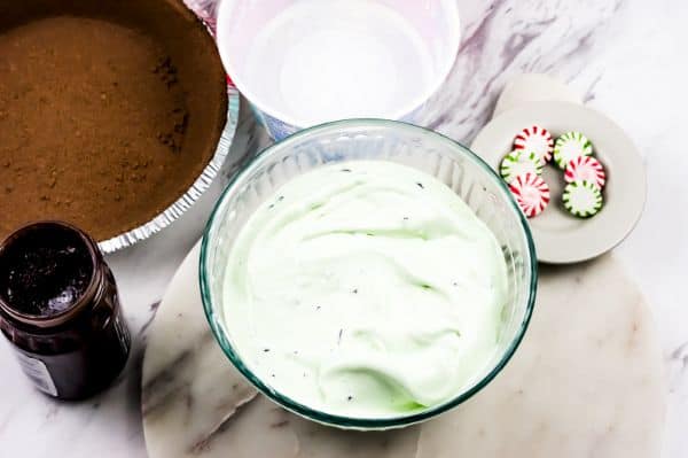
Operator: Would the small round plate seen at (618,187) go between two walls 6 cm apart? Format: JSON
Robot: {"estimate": false}
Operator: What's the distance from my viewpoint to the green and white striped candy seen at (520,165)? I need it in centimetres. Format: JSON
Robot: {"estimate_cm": 93.4}
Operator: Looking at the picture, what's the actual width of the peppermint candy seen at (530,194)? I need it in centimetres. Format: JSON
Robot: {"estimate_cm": 2.4}
